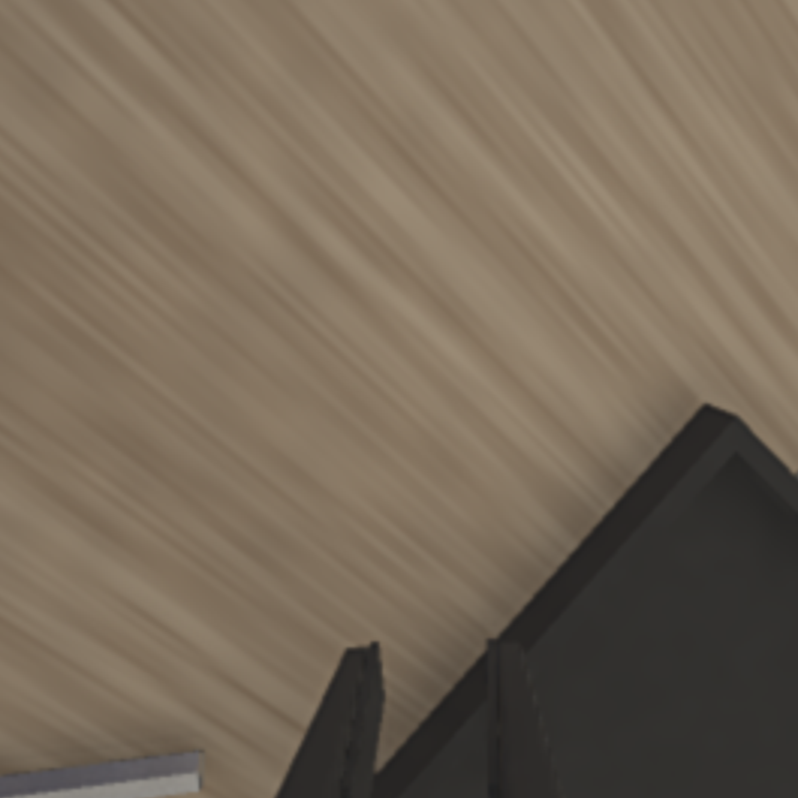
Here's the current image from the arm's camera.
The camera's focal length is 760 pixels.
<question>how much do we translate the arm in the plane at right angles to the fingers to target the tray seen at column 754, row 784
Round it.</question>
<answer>Shift 7cm to the right and 5cm down.</answer>
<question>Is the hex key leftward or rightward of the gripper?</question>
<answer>Left, judging by the image.</answer>
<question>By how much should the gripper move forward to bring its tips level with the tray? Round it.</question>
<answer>Approx. 2cm.</answer>
